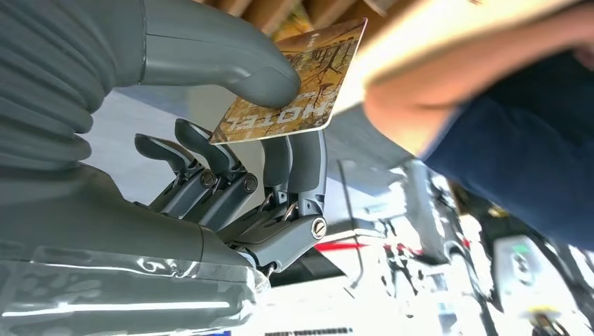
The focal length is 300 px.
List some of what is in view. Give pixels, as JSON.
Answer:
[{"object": "card", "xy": [321, 77]}]

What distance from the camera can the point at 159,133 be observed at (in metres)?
1.568

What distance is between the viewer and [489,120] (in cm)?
37.8

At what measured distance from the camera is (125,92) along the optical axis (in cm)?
127.7
